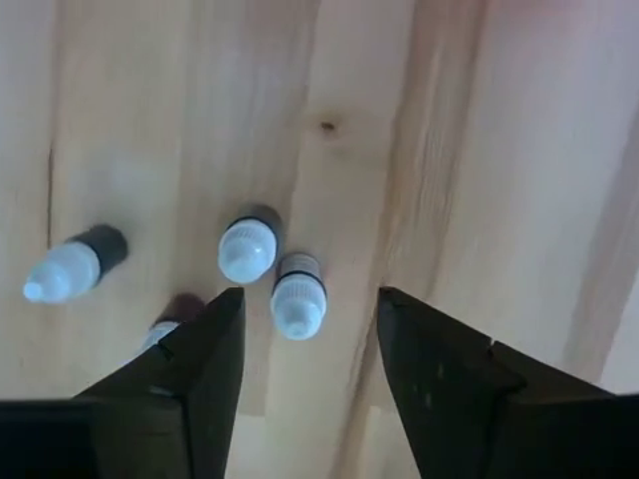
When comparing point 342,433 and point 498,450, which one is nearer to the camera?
point 498,450

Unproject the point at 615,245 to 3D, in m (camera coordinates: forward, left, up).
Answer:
(0.170, -0.109, -0.002)

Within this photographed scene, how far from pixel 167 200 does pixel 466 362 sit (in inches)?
4.95

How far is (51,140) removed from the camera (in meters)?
0.154

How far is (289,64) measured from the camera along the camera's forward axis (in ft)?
0.494

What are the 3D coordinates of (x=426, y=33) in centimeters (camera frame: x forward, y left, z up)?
(15.0, -3.6, 7.0)

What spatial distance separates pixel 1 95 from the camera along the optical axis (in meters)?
0.149

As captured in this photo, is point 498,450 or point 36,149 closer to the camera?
point 498,450

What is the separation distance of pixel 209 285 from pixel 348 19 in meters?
0.110

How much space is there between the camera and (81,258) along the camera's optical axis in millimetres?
135

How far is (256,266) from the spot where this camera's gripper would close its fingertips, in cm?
2.7

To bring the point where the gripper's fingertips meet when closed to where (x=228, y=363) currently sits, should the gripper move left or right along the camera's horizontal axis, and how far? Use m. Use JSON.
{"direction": "left", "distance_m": 0.017}

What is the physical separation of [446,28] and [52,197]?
157 mm

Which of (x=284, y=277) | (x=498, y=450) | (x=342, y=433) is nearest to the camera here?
(x=498, y=450)

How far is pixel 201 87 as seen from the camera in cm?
15.2

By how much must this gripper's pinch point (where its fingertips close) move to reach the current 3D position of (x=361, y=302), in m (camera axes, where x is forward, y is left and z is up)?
(0.063, -0.016, -0.007)

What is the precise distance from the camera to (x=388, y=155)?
6.28 inches

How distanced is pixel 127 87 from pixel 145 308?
8.6cm

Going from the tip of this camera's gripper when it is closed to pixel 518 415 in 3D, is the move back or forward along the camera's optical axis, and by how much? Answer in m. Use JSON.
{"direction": "back", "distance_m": 0.050}

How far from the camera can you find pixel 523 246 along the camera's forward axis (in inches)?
6.66

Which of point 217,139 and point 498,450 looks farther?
point 217,139

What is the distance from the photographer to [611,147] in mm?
161

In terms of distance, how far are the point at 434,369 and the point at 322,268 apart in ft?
0.299

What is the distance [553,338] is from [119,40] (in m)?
0.198

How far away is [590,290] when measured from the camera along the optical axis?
0.174 meters

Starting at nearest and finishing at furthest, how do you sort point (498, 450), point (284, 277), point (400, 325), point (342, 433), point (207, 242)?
1. point (498, 450)
2. point (400, 325)
3. point (284, 277)
4. point (207, 242)
5. point (342, 433)

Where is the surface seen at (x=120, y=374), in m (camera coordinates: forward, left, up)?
(0.062, 0.030, -0.020)
